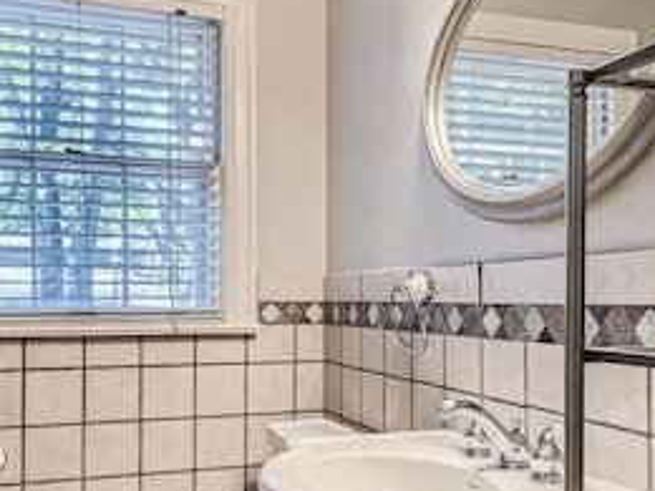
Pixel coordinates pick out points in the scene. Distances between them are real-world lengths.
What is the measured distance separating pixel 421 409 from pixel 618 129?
77 centimetres

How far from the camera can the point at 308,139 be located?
2196mm

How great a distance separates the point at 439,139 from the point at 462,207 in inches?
6.5

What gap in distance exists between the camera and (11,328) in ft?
6.05

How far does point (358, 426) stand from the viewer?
75.0 inches

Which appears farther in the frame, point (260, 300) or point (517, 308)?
point (260, 300)

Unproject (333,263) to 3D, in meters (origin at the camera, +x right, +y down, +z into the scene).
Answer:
(0.02, 0.06, 2.14)

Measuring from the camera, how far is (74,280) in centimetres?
196

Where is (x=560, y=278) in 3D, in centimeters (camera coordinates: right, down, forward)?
(38, 6, 121)

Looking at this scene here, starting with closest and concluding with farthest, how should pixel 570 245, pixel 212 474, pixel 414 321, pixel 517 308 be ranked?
pixel 570 245 < pixel 517 308 < pixel 414 321 < pixel 212 474

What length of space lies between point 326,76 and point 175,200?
1.90 ft

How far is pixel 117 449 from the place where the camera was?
192 cm

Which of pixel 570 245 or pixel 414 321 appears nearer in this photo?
pixel 570 245

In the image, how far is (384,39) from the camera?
1.87 metres

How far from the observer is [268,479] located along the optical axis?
1115mm

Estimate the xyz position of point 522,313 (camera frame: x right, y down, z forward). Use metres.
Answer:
(0.34, 0.12, 1.30)

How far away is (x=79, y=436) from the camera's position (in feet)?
6.20

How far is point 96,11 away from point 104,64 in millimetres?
141

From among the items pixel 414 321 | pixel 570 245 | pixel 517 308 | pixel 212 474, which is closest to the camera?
pixel 570 245

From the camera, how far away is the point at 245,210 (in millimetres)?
2094

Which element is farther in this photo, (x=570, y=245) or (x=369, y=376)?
(x=369, y=376)

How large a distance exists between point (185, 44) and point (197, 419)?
1047 mm

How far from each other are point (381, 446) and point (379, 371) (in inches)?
18.1
